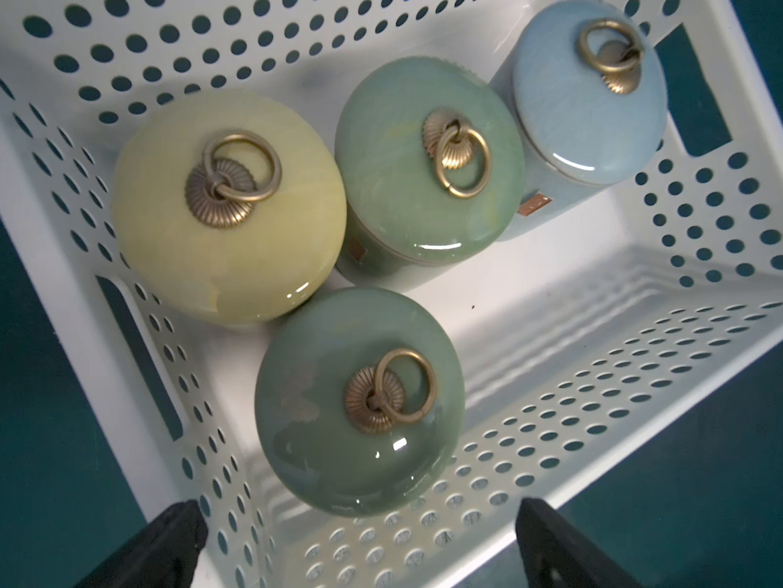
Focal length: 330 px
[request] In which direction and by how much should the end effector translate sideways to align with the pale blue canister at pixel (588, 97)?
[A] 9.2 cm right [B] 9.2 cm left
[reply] [A] 9.2 cm right
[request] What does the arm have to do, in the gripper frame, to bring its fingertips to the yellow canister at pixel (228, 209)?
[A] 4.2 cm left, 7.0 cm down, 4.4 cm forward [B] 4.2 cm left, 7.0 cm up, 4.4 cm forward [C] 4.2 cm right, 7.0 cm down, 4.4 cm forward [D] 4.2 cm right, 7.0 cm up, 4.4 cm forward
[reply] [B] 4.2 cm left, 7.0 cm up, 4.4 cm forward
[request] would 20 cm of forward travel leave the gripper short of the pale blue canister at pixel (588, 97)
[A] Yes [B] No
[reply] [B] No
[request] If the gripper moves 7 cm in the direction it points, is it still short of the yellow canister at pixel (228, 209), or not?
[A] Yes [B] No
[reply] [B] No
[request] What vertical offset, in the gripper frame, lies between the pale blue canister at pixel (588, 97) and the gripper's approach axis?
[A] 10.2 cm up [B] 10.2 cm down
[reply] [A] 10.2 cm up
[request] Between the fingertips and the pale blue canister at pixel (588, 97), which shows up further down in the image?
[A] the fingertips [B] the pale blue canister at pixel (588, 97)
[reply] [A] the fingertips
